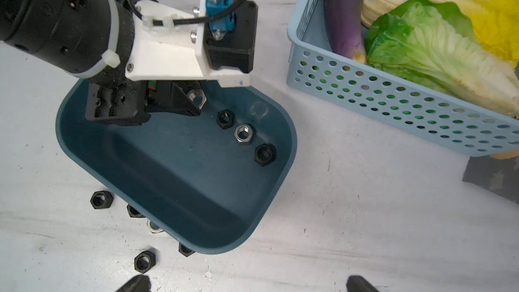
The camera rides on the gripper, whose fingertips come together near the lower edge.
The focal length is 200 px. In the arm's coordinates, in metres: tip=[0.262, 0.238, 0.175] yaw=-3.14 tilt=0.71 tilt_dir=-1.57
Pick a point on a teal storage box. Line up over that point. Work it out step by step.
Teal storage box: at (166, 165)
Where the gripper would land: (249, 249)
Gap right in the image ≈ -0.111 m
Gap up in the image ≈ 0.099 m
Image right, in the arm's axes = (cos(yaw), sin(yaw)) = (cos(-3.14), sin(-3.14)) = (-1.000, -0.002)
Image up, in the arm's axes = (-sin(yaw), cos(yaw)) = (0.002, -1.000)
Move = gap right × image right + gap up × image up = -0.111 × (-1.000, -0.002) + 0.099 × (0.002, -1.000) = (0.111, -0.099) m
New position = tip + move = (0.262, 0.238) + (0.111, -0.099) = (0.373, 0.139) m
Length of the move = √(0.111² + (-0.099)²) = 0.149 m
Lined up before the move (within 0.02 m)? 0.149 ≥ 0.02, so no
